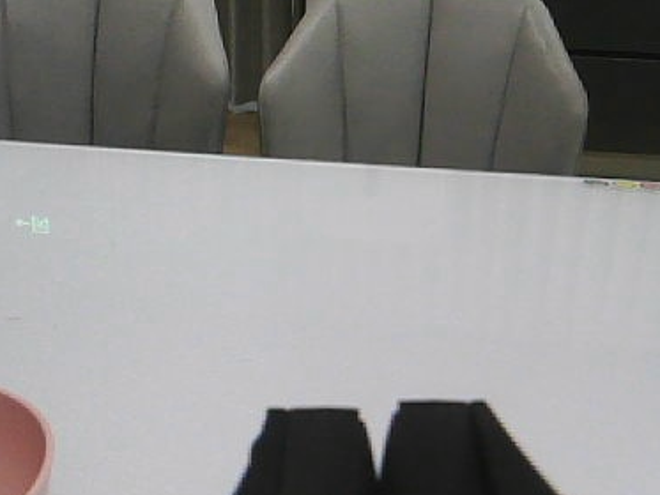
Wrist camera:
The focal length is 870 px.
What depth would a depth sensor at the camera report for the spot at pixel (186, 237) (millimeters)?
~709 millimetres
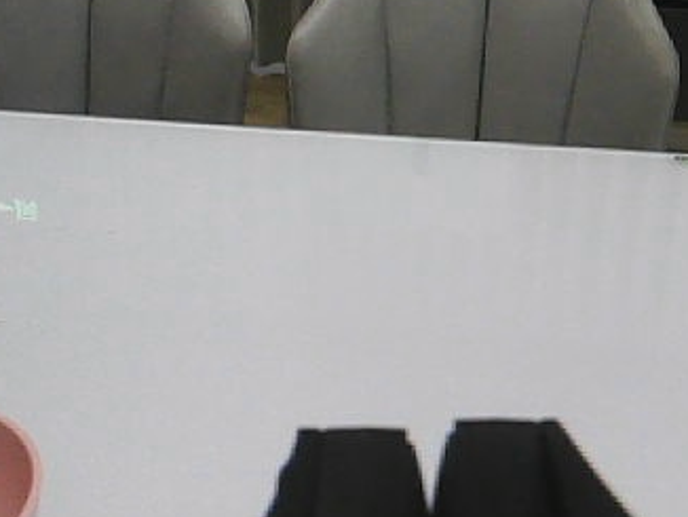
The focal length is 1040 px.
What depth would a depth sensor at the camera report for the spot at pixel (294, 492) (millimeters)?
~106 millimetres
